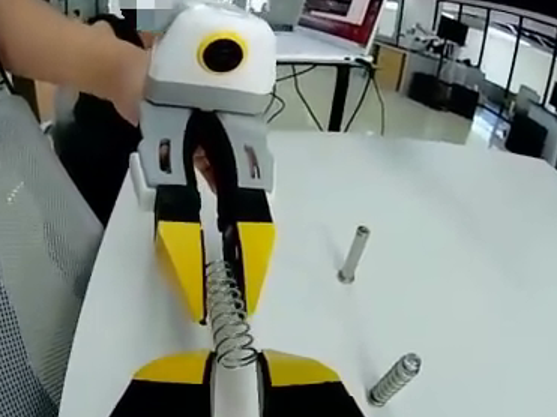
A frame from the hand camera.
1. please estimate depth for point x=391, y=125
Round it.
It's 316 centimeters away.
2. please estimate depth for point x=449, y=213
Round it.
It's 45 centimeters away.
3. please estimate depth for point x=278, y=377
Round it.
It's 9 centimeters away.
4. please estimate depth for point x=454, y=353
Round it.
It's 24 centimeters away.
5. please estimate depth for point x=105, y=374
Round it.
It's 18 centimeters away.
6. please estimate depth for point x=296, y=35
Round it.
It's 78 centimeters away.
